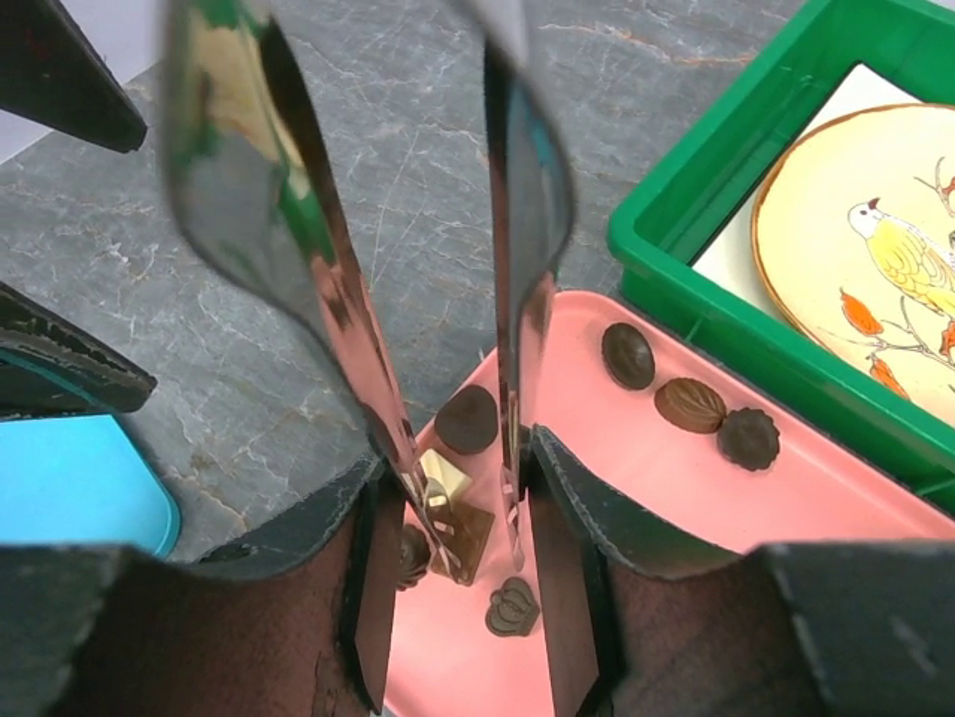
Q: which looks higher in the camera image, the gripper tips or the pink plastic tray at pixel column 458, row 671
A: the gripper tips
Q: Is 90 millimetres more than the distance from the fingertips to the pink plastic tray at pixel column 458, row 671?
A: no
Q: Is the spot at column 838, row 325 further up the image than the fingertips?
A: yes
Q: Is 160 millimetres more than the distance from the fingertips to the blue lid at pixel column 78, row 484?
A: no
